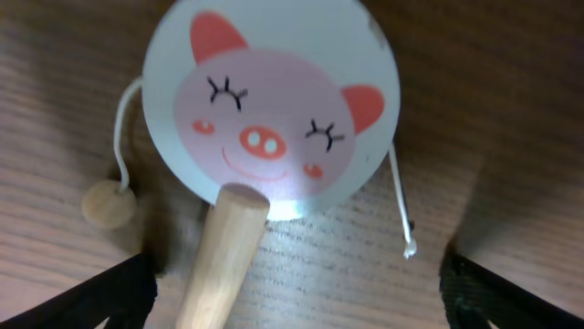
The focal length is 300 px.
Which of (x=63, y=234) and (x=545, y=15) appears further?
(x=63, y=234)

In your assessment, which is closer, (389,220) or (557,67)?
(557,67)

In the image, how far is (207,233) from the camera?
0.07 meters

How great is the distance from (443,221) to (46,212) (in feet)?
0.38

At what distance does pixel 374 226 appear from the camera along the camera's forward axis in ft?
0.29

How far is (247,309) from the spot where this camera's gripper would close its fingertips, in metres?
0.03

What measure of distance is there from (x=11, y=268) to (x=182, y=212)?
67mm

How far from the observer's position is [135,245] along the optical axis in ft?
0.30

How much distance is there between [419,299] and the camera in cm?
10.6

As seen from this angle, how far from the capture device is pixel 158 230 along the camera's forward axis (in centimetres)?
8.9

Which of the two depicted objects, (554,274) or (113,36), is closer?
(113,36)

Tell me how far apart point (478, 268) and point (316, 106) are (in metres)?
0.07

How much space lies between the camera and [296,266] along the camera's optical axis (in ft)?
0.32

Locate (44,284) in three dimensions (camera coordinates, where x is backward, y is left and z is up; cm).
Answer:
(-10.2, 8.7, -4.2)

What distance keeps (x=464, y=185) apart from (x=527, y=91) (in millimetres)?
27

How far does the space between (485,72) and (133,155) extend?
86mm

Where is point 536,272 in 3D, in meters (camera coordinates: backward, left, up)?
(-0.099, -0.082, -0.036)

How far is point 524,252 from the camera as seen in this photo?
0.308 ft

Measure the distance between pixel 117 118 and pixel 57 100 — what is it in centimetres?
1.4

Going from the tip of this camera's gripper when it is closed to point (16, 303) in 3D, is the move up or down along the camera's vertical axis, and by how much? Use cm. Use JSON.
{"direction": "down", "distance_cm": 1.7}

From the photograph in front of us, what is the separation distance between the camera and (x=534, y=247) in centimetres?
9.3

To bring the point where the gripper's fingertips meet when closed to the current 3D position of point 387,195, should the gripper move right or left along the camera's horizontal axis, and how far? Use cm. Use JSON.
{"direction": "right", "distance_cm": 2.7}

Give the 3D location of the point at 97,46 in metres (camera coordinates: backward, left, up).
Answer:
(-0.062, 0.041, 0.025)

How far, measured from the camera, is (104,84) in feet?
0.22

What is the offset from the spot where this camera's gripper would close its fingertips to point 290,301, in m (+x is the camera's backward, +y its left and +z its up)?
(-0.011, 0.000, -0.015)
